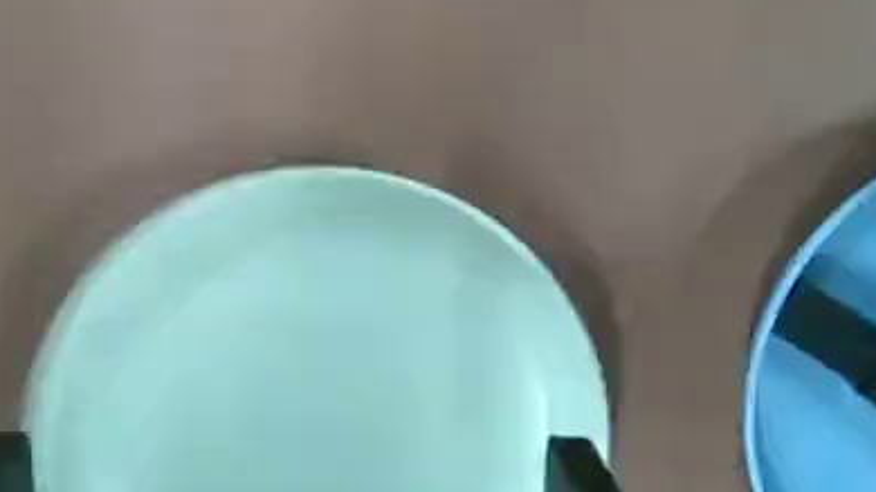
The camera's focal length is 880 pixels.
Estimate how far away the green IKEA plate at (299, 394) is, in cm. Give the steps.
Real span ~ 20.8 cm
Edge pixels: (28, 429), (607, 429)
Span in pixels = 607 - 28 = 579 px
Distance = focal length * real span / span in pixels = 880 * 20.8 / 579 = 31.6 cm
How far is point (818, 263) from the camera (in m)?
0.335
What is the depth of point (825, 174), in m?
0.334
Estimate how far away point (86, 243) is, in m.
0.321
